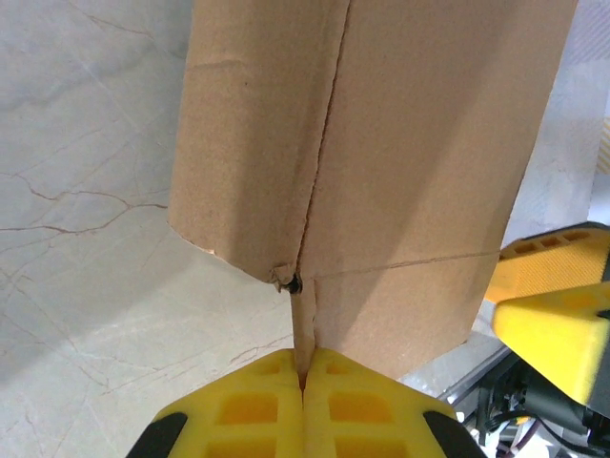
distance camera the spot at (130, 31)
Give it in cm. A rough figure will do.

10 cm

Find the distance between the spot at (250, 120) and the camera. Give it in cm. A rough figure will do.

7 cm

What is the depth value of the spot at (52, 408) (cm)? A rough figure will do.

10 cm

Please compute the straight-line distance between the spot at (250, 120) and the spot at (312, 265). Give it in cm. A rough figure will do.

3 cm

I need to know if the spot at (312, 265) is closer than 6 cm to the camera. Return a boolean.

false

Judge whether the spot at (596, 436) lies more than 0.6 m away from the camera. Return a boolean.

false

